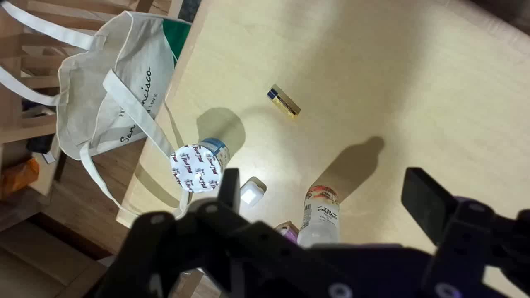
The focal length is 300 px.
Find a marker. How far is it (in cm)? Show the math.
Pixel: (284, 104)
Endpoints: (270, 89), (297, 115)
Span in pixels = sqrt((297 - 270)^2 + (115 - 89)^2) = 37 px
True span: about 6.8 cm
Depth = focal length * true span / span in pixels = 300 * 6.8 / 37 = 55.1 cm
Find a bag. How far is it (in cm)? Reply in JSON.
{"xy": [145, 54], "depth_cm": 61.6}
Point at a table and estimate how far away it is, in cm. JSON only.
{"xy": [455, 104], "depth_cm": 50.1}
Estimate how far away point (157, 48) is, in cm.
63.7
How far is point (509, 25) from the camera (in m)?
0.450
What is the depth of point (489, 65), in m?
0.472
